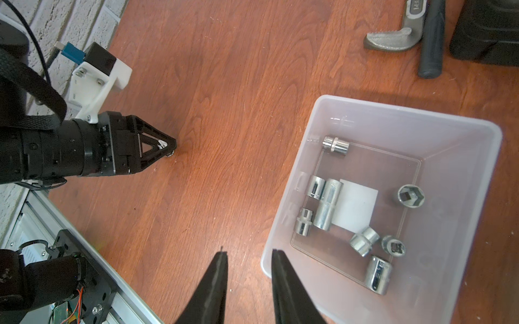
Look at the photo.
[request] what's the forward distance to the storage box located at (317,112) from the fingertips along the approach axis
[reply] 93 mm
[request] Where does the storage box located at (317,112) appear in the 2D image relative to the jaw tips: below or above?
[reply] above
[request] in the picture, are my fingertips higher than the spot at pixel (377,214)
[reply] no
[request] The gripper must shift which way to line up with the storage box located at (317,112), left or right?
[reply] right
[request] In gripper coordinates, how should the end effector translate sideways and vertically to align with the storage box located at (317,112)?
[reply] right by 55 mm; up by 52 mm
